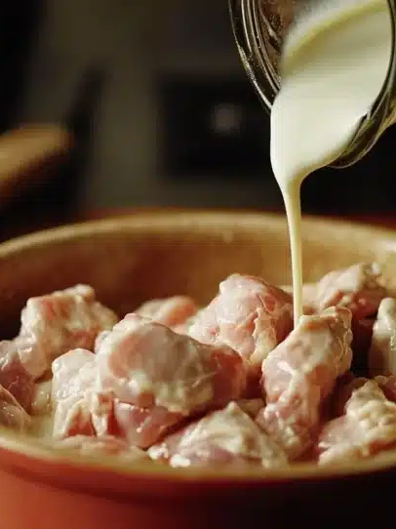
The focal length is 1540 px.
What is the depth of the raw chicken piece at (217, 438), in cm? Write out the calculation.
Opposite edges: (147, 451), (284, 451)
Physical size ≈ 4.4 cm
Apparent size = 284 - 147 = 137 px
Distance = focal length × physical size / apparent size = 1540 × 4.4 / 137 = 49.5 cm
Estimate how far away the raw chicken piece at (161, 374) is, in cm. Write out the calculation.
Opposite edges: (96, 378), (246, 378)
Physical size ≈ 5.0 cm
Apparent size = 246 - 96 = 150 px
Distance = focal length × physical size / apparent size = 1540 × 5.0 / 150 = 51.3 cm
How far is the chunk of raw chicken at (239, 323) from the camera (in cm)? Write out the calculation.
Opposite edges: (212, 299), (282, 340)
Physical size ≈ 2.9 cm
Apparent size = √((282 - 212)² + (340 - 299)²) = 81 px
Distance = focal length × physical size / apparent size = 1540 × 2.9 / 81 = 55.1 cm
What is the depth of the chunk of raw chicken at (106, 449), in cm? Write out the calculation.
Opposite edges: (53, 442), (148, 455)
Physical size ≈ 3.1 cm
Apparent size = √((148 - 53)² + (455 - 442)²) = 96 px
Distance = focal length × physical size / apparent size = 1540 × 3.1 / 96 = 49.7 cm
